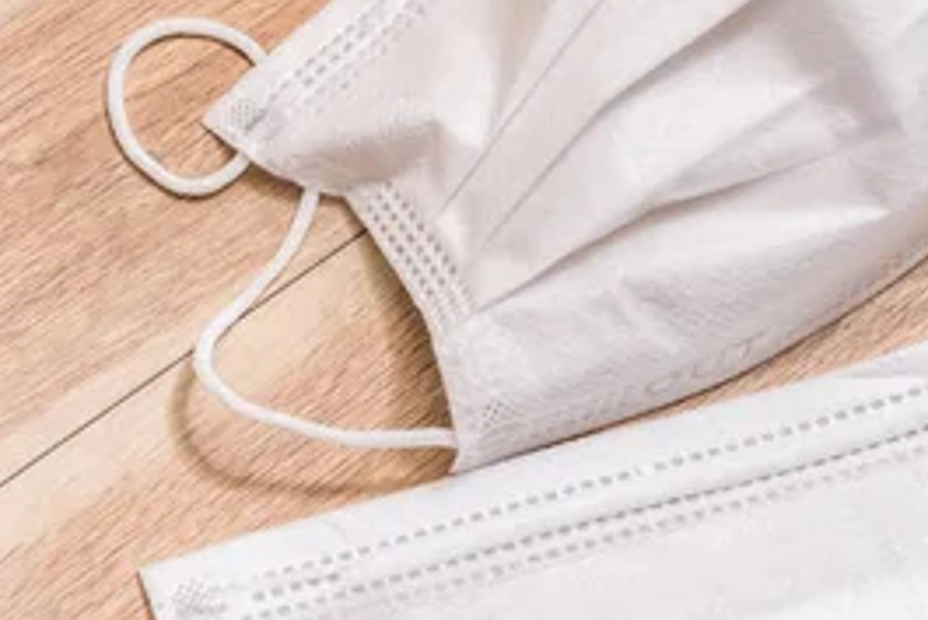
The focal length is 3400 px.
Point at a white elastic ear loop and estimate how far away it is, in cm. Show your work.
Position in the image: (264, 274)
Edge pixels: (138, 33), (341, 446)
Span in pixels = √((341 − 138)² + (446 − 33)²) = 460 px
Physical span ≈ 6.5 cm
Depth = focal length × physical span / span in pixels = 3400 × 6.5 / 460 = 48.0 cm
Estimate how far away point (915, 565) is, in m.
0.451
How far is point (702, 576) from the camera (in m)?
0.452
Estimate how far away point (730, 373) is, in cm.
46.6
